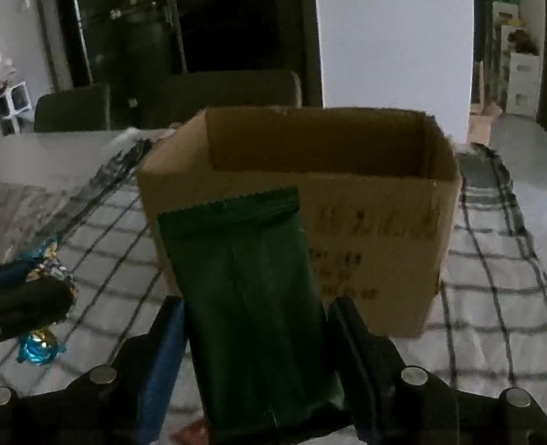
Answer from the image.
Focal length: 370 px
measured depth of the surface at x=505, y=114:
280.2 cm
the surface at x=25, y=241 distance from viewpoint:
46.2 cm
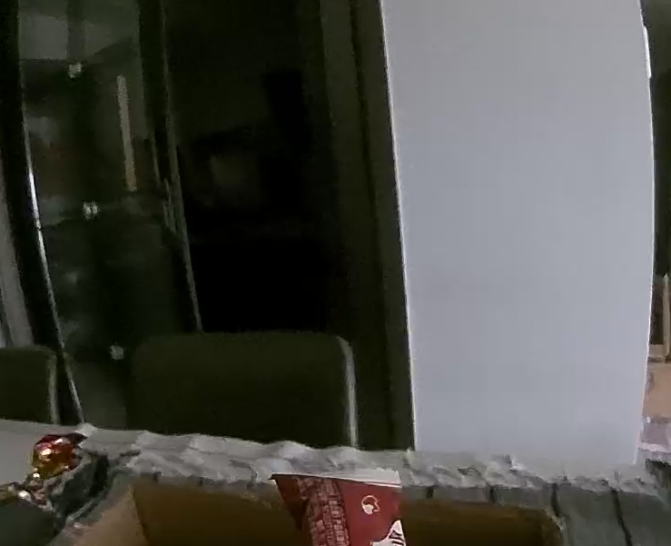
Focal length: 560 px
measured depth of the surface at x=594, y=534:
39.8 cm
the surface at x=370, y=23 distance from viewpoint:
125.0 cm
